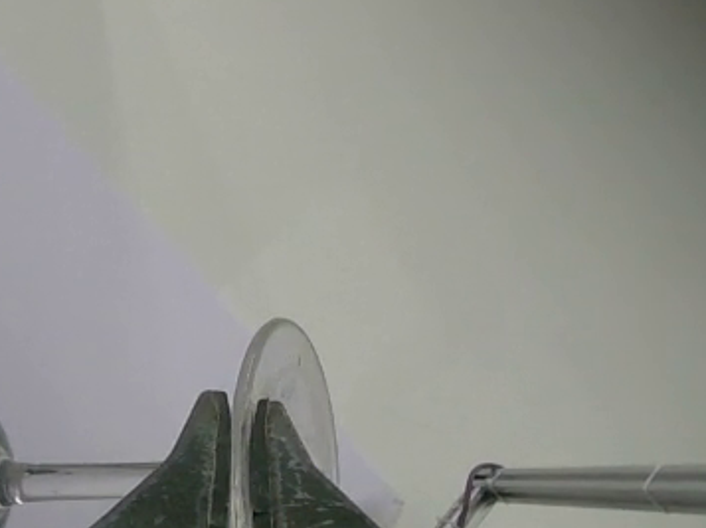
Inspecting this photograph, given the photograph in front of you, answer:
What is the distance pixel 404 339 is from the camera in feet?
3.597

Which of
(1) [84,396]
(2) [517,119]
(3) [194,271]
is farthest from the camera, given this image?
(2) [517,119]

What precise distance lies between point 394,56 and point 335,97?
5.11 inches

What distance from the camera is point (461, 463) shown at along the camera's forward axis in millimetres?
1093

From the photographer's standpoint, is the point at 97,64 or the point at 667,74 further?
the point at 667,74

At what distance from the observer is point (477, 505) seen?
91.5 centimetres

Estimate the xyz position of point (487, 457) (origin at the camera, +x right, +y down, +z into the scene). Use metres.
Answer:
(0.188, 0.276, 1.112)

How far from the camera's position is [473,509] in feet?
3.004

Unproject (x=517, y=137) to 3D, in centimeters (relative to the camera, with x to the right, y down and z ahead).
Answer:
(25.3, -19.6, 126.9)

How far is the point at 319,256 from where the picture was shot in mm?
1069

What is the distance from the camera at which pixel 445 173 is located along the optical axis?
3.918 ft

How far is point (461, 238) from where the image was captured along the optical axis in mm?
1177

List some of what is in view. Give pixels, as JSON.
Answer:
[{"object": "stem", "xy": [88, 475]}]

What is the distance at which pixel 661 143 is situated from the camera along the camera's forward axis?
1.396m

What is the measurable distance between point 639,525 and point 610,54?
0.773m

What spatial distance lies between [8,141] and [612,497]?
772mm

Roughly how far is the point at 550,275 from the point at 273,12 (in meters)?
0.572

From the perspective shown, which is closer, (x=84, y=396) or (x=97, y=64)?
(x=84, y=396)
